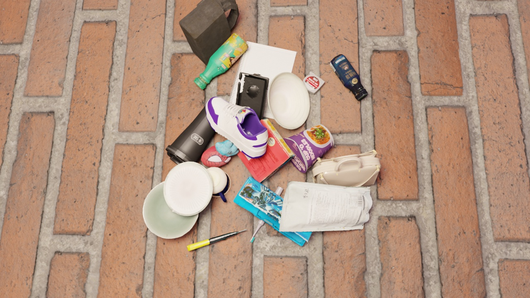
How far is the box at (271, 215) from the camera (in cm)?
110.5
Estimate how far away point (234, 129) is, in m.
1.044
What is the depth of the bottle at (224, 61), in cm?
124.8
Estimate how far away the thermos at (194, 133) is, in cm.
118.5
